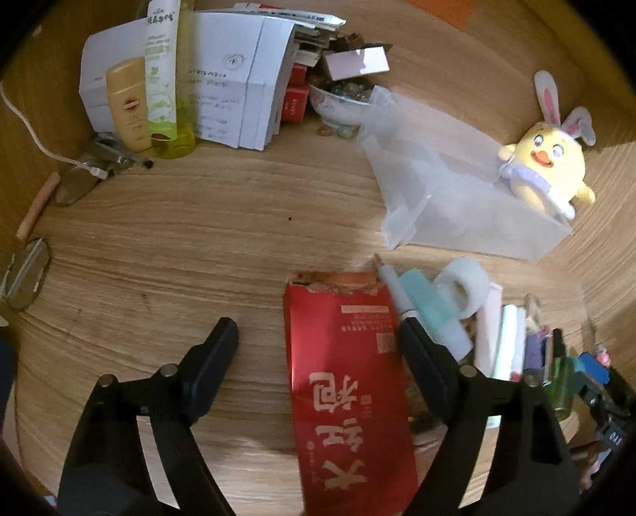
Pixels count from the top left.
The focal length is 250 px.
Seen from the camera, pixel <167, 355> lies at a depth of 10 cm.
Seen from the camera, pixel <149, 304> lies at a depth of 12 cm.
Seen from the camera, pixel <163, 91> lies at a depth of 14 cm.
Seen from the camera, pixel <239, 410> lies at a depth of 10 cm.
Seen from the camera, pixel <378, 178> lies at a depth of 21 cm.
